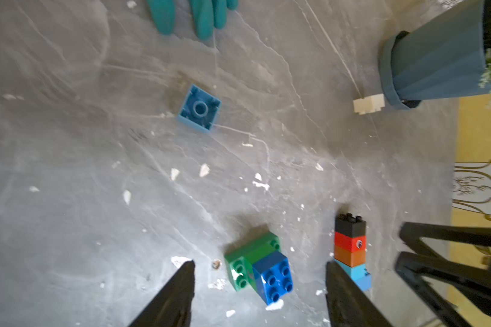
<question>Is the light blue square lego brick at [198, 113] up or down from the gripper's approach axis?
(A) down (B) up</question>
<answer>B</answer>
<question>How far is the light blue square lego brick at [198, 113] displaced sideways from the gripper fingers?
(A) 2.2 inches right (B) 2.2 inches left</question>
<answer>B</answer>
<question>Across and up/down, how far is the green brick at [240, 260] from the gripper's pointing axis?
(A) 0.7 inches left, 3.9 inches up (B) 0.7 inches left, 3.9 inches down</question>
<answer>B</answer>
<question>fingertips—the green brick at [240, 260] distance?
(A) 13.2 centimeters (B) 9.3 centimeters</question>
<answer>A</answer>
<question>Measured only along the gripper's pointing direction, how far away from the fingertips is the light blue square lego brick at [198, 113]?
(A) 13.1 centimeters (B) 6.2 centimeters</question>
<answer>A</answer>
